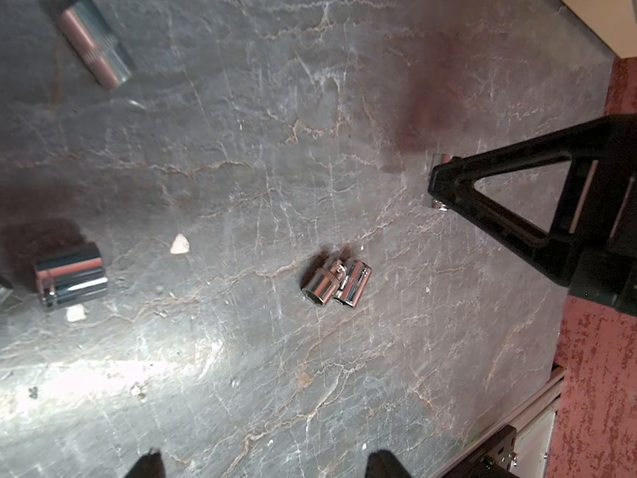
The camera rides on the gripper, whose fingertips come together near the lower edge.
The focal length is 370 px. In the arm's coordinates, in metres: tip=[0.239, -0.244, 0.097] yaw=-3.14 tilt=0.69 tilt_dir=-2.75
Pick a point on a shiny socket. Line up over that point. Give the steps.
Shiny socket: pixel (70, 273)
Where the gripper would land: (145, 347)
Gap right in the picture ≈ -0.029 m
Gap up in the picture ≈ 0.039 m
Picture right, in the arm's axes = (cos(yaw), sin(yaw)) = (cos(-3.14), sin(-3.14)) = (-1.000, -0.002)
Picture up, in the arm's axes = (-sin(yaw), cos(yaw)) = (0.002, -1.000)
Move = gap right * picture right + gap up * picture up = -0.029 * (-1.000, -0.002) + 0.039 * (0.002, -1.000) = (0.029, -0.039) m
Goal = tip + move = (0.239, -0.244) + (0.029, -0.039) = (0.268, -0.283) m
Distance to move = sqrt(0.029^2 + (-0.039)^2) = 0.049 m
Lined up before moving (within 0.02 m)? 0.049 >= 0.02, so no
